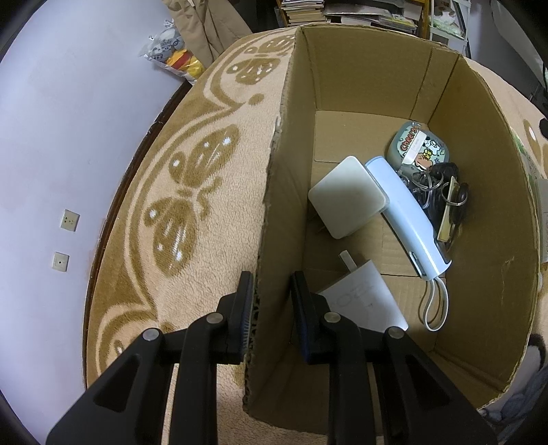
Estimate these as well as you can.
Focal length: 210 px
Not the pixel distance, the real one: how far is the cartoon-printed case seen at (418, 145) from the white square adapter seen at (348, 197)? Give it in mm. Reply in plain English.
roughly 87 millimetres

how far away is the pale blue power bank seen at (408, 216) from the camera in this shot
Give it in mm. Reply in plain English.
135 millimetres or so.

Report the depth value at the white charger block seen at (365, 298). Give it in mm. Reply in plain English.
Looks like 127 millimetres.

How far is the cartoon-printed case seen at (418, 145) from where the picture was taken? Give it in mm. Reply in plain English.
About 141 millimetres.

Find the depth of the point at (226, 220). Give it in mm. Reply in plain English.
Maybe 210 millimetres.

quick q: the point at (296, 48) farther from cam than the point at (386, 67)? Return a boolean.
False

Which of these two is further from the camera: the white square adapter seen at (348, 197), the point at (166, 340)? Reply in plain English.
I'd go with the white square adapter seen at (348, 197).

